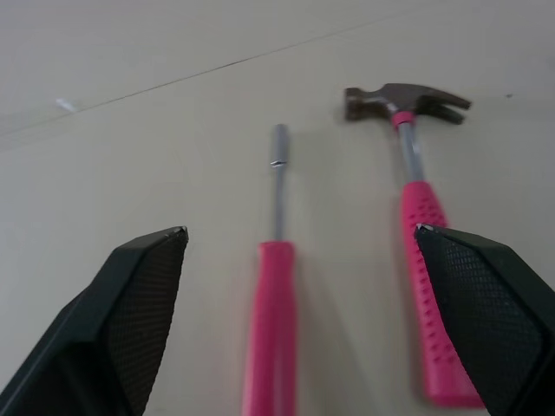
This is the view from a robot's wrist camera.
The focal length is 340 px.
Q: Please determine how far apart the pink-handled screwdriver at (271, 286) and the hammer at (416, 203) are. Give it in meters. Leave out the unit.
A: 0.081
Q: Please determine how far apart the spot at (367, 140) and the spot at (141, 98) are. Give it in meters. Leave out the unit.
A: 0.184
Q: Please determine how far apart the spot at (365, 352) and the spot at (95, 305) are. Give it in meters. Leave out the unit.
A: 0.112
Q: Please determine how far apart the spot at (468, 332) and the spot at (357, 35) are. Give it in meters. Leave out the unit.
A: 0.257
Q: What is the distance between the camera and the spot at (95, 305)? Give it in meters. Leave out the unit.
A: 0.060
